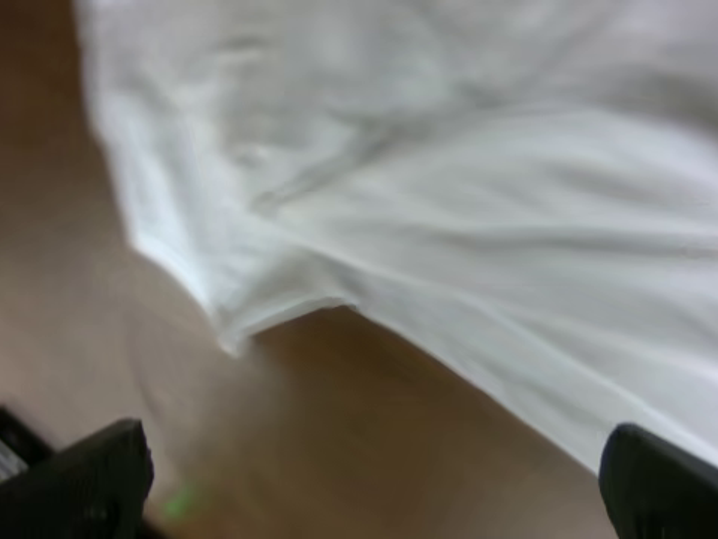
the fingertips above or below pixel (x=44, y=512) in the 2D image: above
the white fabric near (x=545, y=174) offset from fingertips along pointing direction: 124 mm
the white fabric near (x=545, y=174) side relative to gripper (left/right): right
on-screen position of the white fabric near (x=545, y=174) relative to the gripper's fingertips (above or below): above
